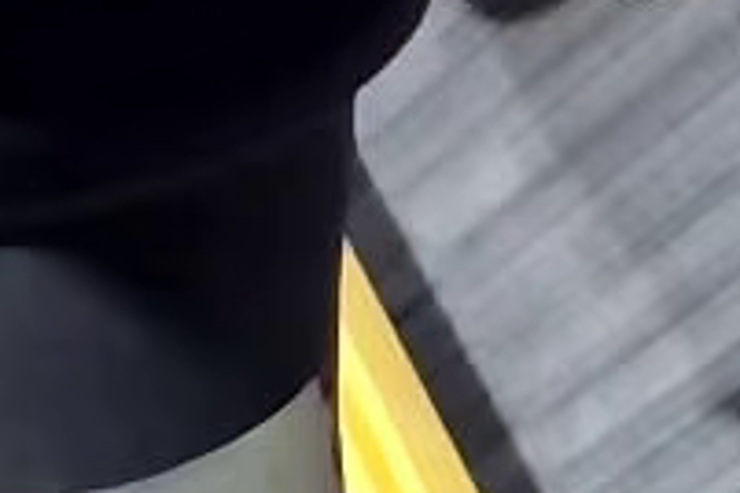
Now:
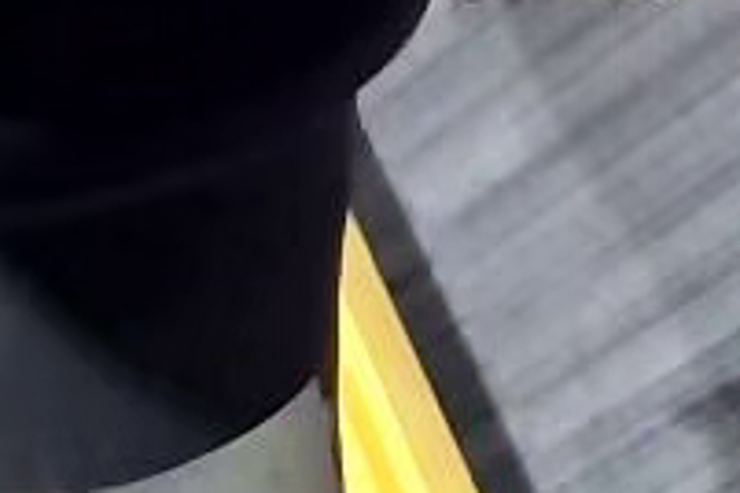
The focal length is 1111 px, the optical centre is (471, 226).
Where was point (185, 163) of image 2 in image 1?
on the gripper
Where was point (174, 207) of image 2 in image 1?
on the gripper
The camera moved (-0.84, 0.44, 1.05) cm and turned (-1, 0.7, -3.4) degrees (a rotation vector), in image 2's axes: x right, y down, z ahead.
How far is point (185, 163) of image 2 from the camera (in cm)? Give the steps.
Match in image 1: it moves with the camera, so can't triangulate
Depth ≈ 4.9 cm
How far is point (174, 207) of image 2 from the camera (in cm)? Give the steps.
Match in image 1: it moves with the camera, so can't triangulate
Depth ≈ 4.9 cm
